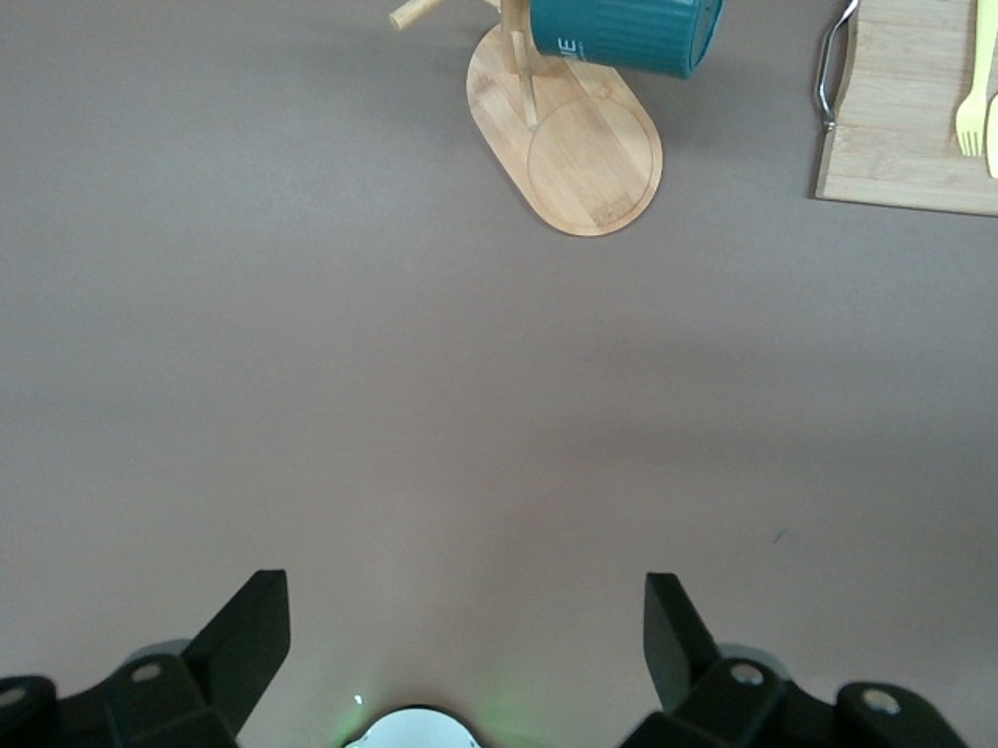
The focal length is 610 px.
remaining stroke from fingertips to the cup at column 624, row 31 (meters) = 0.195
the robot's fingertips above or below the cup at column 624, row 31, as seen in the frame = below
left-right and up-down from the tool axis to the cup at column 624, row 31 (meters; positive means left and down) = (-0.078, -0.242)
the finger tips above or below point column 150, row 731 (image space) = above
